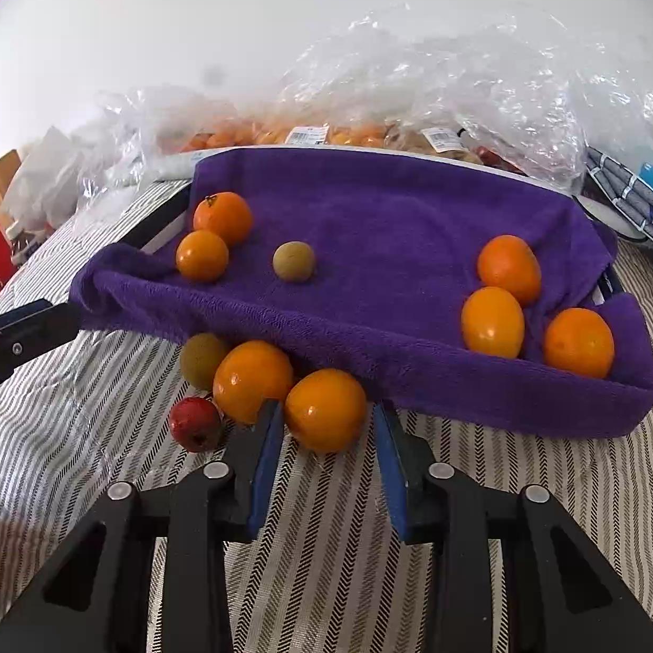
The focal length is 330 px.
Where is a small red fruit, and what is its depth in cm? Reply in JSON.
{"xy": [194, 424], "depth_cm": 11.9}
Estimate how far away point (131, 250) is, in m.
0.190
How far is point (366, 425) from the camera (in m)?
0.135
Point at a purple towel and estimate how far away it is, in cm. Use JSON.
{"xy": [375, 221], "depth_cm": 23.2}
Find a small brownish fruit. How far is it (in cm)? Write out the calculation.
Pixel: (294, 261)
Endpoints: (272, 261), (315, 261)
Apparent span = 315 - 272 = 43 px
Real span ≈ 2.5 cm
Distance = focal length × real span / apparent span = 330 × 2.5 / 43 = 19.2 cm
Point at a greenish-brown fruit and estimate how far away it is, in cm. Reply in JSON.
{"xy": [202, 361], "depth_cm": 13.9}
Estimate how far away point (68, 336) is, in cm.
12.2
